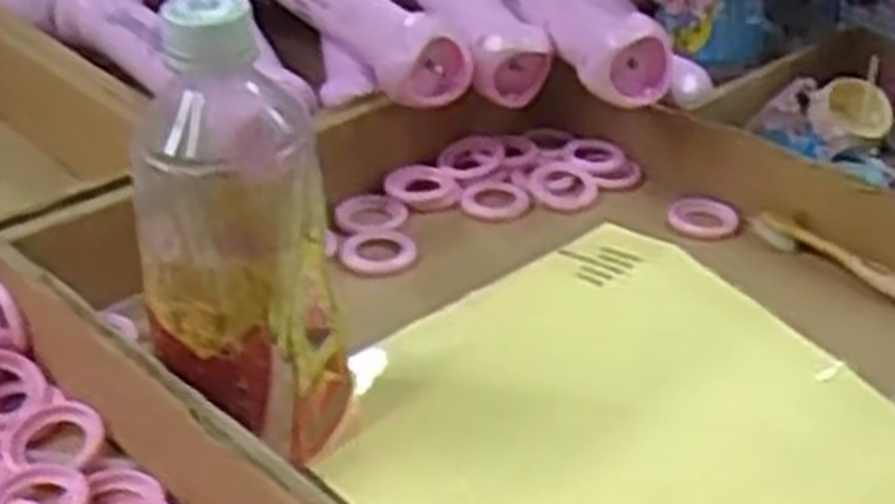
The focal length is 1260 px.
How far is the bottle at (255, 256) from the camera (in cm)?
45.6
